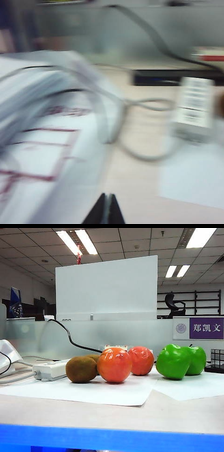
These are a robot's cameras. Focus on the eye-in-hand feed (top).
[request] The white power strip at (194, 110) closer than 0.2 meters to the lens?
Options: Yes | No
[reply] No
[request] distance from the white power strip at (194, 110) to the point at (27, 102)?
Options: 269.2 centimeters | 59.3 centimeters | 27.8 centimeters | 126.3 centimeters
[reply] 27.8 centimeters
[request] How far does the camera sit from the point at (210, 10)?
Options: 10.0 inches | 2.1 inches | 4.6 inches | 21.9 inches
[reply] 21.9 inches
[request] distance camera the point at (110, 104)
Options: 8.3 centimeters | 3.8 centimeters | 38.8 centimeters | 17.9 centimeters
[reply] 38.8 centimeters
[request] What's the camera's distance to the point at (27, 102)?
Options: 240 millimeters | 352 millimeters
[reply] 352 millimeters
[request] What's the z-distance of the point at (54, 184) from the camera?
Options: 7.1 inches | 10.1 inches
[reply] 10.1 inches
